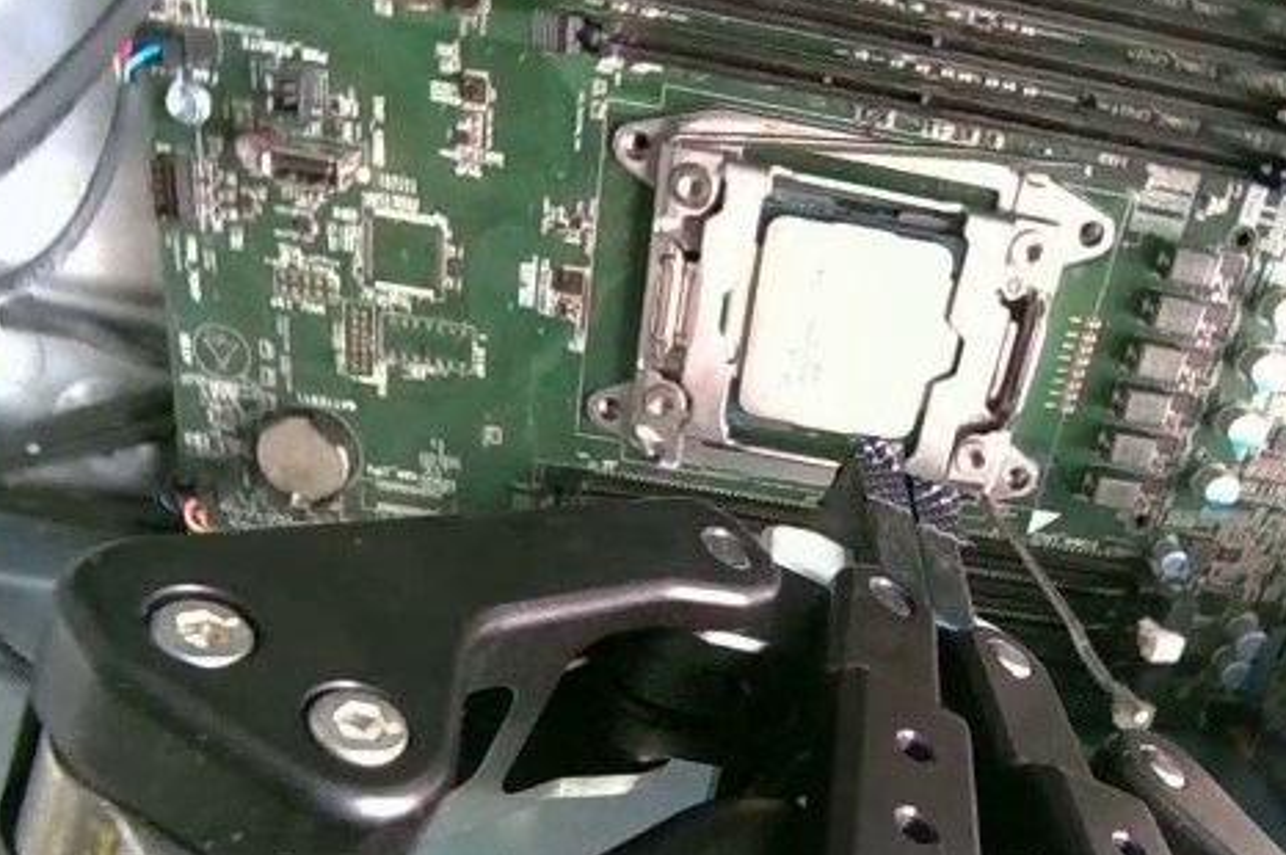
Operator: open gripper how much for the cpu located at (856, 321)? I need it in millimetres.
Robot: 44 millimetres
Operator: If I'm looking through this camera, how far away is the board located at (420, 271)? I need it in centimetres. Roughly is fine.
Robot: 23 centimetres
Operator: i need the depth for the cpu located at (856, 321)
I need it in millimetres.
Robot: 226 millimetres
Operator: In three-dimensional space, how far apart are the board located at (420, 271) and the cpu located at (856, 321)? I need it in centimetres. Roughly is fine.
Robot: 9 centimetres
